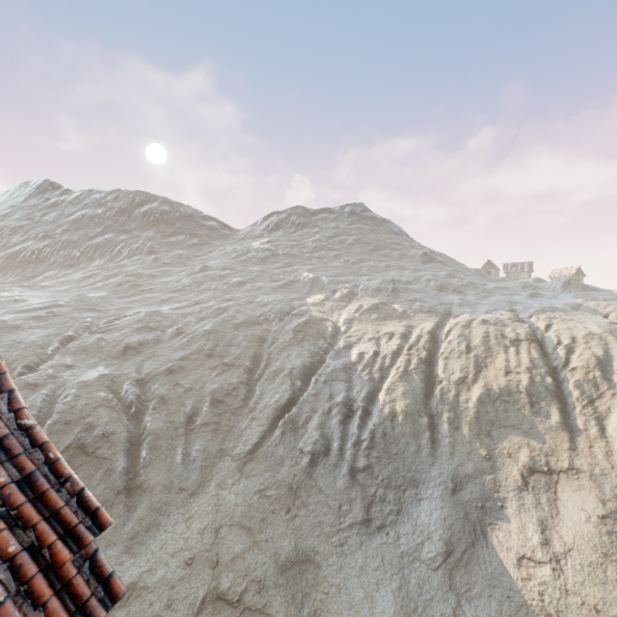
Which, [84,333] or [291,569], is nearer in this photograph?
[291,569]

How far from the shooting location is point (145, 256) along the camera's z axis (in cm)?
7719

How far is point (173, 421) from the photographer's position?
2372 cm

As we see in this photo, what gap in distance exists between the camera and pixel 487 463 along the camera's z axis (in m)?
19.6

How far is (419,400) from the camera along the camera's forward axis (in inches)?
989

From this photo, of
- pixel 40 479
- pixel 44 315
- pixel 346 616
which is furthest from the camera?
pixel 44 315

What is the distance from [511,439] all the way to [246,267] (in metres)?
56.5

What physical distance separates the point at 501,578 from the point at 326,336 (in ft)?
83.1

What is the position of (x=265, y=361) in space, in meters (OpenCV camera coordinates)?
(-4.42, 5.41, 31.75)

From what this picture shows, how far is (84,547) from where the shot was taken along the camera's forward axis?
103 inches

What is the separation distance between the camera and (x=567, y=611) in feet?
42.0

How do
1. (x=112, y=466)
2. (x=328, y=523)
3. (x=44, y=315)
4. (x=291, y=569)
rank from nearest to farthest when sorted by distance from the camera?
(x=291, y=569) < (x=328, y=523) < (x=112, y=466) < (x=44, y=315)

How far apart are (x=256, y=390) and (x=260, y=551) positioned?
42.8 feet

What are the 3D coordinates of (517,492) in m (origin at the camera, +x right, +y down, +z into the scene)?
(12.00, 10.56, 17.73)

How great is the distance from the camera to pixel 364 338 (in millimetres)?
35469

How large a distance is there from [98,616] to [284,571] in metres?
16.7

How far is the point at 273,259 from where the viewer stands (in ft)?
239

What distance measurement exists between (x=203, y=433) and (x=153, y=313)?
24.0 m

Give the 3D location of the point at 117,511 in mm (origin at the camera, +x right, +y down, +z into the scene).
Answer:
(-10952, 11615, 17656)

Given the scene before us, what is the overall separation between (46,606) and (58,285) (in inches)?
2915

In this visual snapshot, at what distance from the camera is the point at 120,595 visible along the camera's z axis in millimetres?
2588

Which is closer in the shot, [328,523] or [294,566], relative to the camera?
[294,566]

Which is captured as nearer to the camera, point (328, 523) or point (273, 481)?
point (328, 523)
